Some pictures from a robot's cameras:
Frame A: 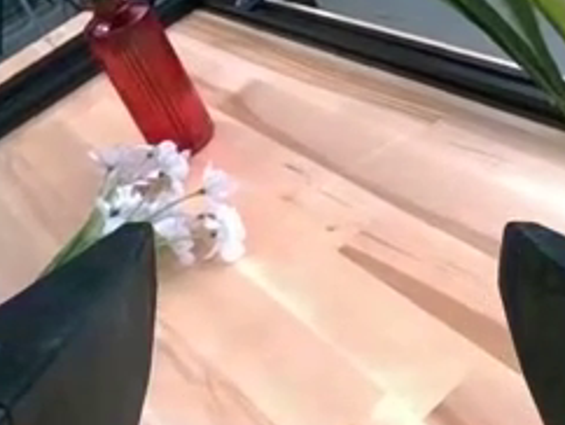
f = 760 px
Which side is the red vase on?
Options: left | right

left

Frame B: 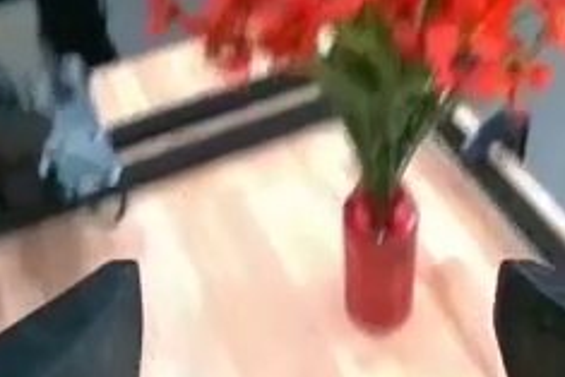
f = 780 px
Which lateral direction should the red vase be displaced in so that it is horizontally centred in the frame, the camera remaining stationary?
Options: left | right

left

